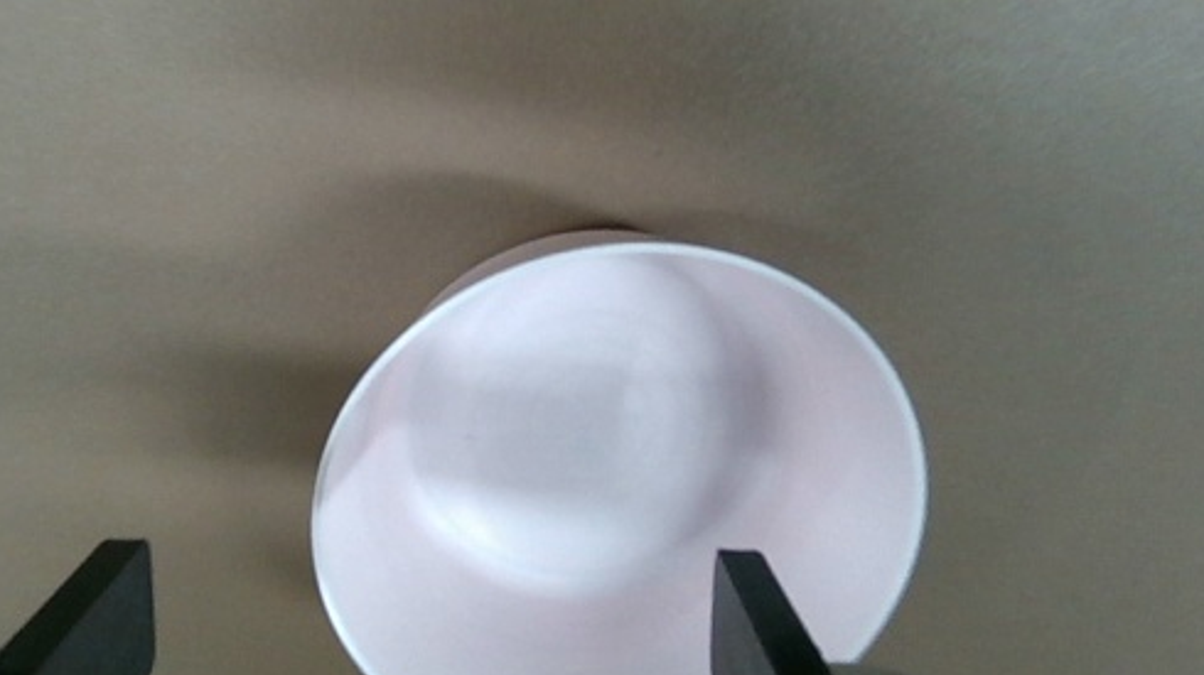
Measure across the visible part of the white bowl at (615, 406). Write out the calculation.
Actual span ≈ 11.7 cm
Edges: (363, 670), (860, 330)
Span in the image = √((860 - 363)² + (670 - 330)²) = 602 px
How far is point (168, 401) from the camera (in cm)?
21.8
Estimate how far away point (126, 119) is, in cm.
19.8
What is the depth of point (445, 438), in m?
0.22
